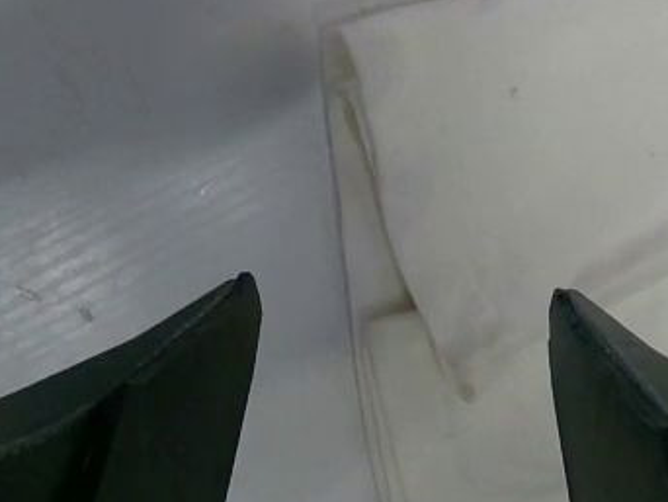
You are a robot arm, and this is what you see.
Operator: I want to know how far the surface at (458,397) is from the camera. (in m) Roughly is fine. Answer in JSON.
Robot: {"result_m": 0.27}
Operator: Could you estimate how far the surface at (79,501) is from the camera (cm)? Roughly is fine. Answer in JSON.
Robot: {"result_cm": 8}
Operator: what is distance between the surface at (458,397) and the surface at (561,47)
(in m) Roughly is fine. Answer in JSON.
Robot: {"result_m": 0.13}
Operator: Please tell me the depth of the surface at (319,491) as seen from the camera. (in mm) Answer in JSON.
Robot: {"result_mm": 270}
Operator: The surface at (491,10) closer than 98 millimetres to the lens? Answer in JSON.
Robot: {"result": false}
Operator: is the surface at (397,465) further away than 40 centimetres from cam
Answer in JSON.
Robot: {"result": false}
